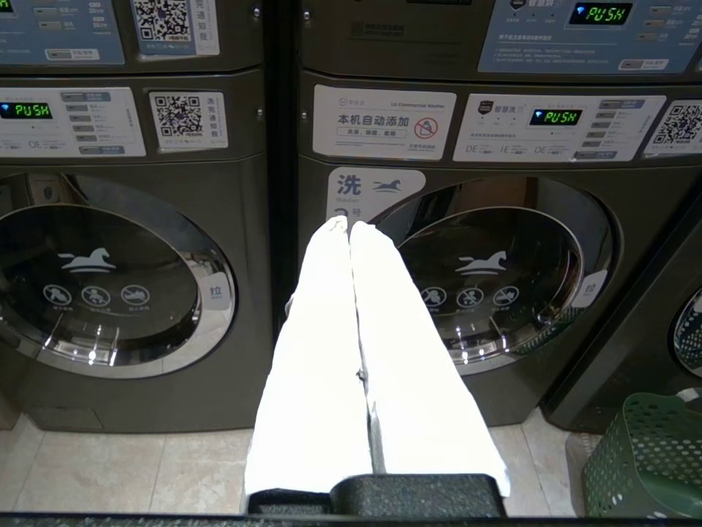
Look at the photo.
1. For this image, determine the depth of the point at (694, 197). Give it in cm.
90.1 centimeters.
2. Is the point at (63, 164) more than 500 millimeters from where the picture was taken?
Yep.
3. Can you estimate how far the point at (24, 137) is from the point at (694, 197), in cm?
108.9 centimeters.
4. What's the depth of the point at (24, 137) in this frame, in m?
0.629 meters.
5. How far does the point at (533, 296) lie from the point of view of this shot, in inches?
39.4 inches.
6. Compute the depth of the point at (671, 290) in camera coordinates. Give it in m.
1.004 meters.
